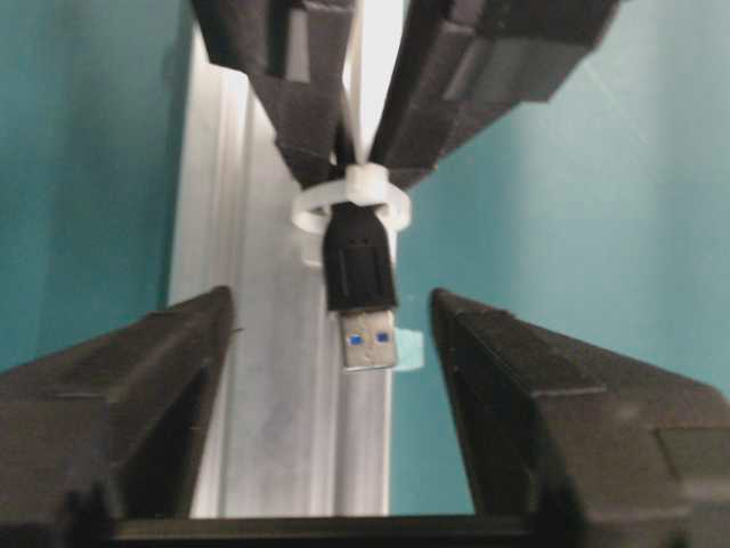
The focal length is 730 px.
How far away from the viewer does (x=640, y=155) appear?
0.231 metres

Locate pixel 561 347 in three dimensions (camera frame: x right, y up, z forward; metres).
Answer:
(0.031, -0.011, 0.105)

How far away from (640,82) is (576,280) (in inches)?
2.82

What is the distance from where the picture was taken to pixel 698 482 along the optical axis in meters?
0.072

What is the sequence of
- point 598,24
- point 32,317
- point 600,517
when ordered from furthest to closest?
point 32,317, point 598,24, point 600,517

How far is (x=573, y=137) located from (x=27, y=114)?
0.172 meters

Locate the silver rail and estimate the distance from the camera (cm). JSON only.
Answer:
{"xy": [268, 378], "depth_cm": 19.1}

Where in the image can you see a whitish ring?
(309, 208)

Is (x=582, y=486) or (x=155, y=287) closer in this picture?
(x=582, y=486)

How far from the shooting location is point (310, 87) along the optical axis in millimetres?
122

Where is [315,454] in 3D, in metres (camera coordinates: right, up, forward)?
(-0.009, -0.048, 0.188)

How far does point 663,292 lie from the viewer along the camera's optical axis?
0.726 feet

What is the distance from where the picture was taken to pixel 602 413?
3.28 inches

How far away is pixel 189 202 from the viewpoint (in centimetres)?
20.1

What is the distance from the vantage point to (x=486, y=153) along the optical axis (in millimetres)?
229

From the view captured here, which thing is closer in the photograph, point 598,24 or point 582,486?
point 582,486

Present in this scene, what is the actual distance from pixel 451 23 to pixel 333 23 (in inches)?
0.68

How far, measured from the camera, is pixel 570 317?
0.218 metres

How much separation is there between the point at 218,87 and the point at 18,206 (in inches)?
2.76
